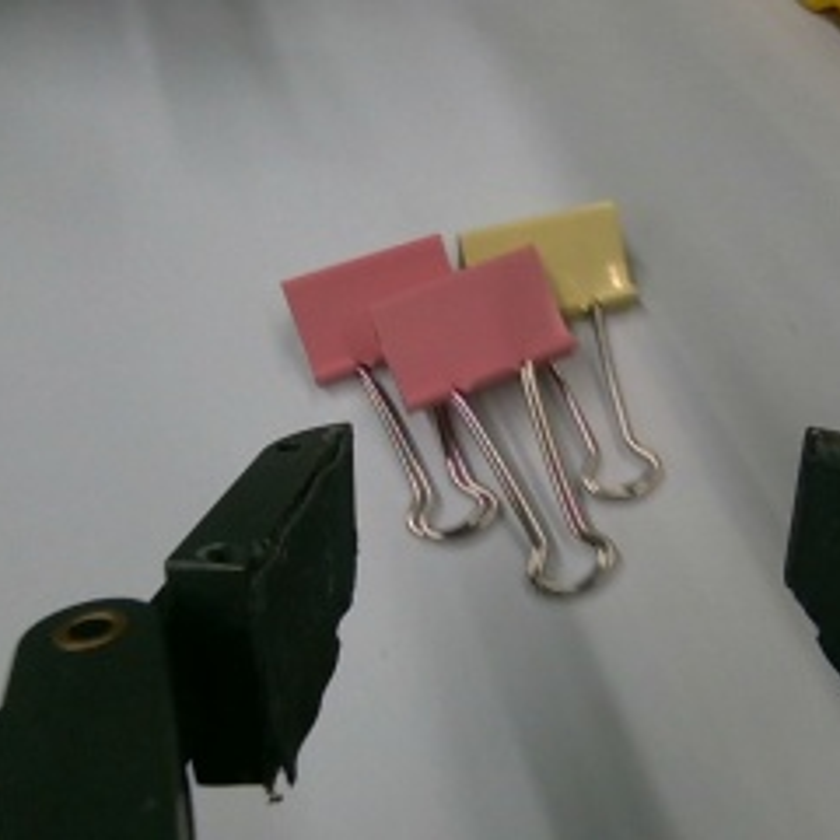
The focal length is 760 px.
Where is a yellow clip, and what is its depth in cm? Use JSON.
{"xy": [568, 253], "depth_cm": 19.5}
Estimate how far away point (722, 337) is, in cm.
19.9
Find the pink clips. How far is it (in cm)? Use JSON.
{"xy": [432, 316], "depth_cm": 17.7}
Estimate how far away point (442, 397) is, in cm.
17.6
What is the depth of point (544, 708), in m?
0.15
